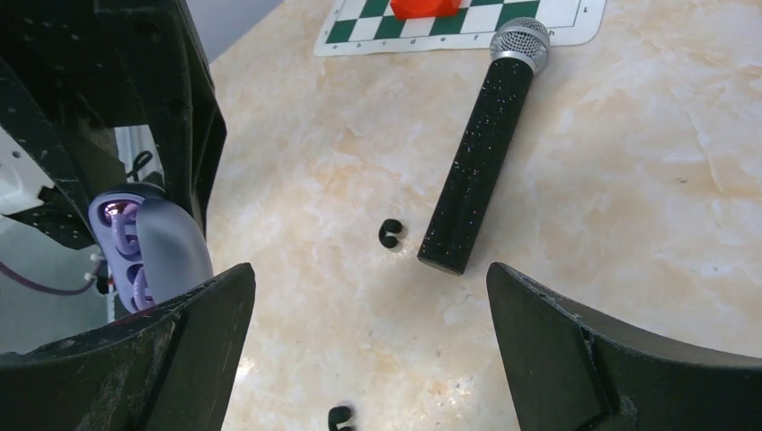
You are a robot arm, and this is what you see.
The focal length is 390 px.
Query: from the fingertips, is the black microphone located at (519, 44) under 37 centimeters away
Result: Yes
